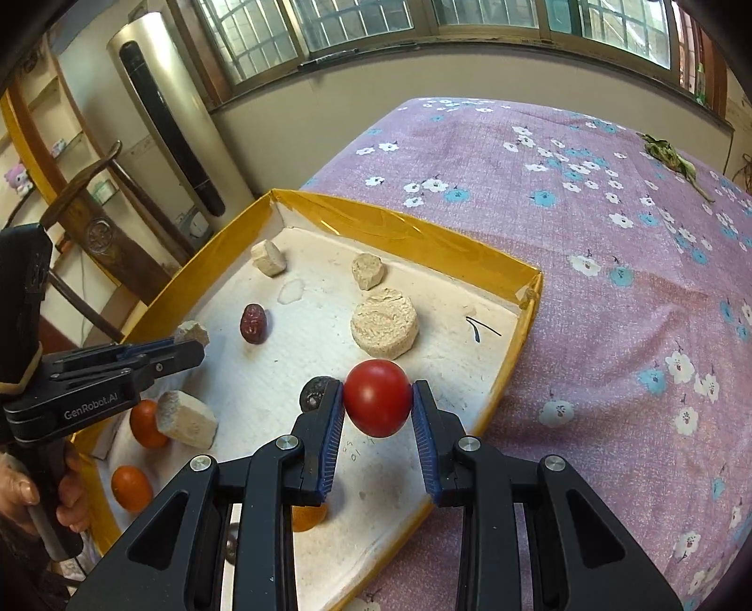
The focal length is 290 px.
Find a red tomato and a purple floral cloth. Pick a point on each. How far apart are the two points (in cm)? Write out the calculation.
Red tomato: at (377, 393), depth ~ 10.1 cm
Purple floral cloth: at (617, 325), depth ~ 13.7 cm
Difference in the image plane ~ 15.7 cm
Depth difference = 13.7 - 10.1 = 3.6 cm
Total distance = sqrt(difference in the image plane**2 + depth difference**2) = sqrt(15.7**2 + 3.6**2) = 16.1 cm
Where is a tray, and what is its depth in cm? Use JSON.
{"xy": [476, 298], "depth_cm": 17.2}
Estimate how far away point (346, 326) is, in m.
0.181
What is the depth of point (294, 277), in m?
0.216
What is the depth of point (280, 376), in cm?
17.0
